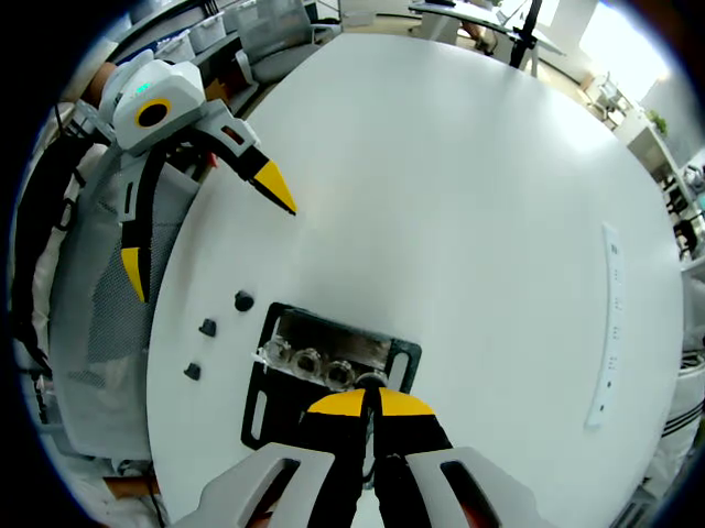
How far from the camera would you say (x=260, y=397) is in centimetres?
18.3

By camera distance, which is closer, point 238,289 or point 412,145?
point 238,289

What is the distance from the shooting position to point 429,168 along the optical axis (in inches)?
9.05

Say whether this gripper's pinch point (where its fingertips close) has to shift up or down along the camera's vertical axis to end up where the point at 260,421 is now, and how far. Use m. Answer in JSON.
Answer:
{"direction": "down", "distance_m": 0.077}

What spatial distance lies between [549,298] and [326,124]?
0.336 m

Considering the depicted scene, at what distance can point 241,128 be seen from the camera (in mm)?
146

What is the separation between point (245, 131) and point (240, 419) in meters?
0.270

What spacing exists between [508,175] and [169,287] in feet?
1.443

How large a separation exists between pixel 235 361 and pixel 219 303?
62 millimetres

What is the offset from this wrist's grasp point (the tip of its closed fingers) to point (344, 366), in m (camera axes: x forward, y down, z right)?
(0.016, -0.005, -0.016)

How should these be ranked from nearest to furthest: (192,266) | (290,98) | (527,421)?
(527,421), (192,266), (290,98)

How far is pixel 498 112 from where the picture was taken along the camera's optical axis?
0.835 ft

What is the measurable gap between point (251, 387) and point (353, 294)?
132mm

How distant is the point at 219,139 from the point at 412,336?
0.770ft

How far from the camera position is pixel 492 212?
0.216 metres

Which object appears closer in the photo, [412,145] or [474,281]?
[474,281]

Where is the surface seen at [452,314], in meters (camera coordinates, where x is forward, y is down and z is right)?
(0.197, 0.032, 0.079)

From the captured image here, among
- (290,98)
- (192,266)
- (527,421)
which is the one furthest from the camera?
(290,98)

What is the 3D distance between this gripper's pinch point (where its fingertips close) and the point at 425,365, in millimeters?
82

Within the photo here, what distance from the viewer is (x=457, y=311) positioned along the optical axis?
19.7 centimetres

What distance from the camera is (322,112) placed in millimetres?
259

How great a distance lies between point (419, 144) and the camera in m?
0.238

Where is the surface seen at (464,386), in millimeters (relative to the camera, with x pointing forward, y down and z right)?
(182, 98, 92)

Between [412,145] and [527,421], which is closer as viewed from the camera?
[527,421]

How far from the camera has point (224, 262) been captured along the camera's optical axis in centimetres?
21.8

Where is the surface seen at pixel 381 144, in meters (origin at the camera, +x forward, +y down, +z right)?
(0.240, -0.156, 0.022)

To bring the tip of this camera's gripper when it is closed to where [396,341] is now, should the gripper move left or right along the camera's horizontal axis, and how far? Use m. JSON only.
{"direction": "right", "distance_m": 0.023}
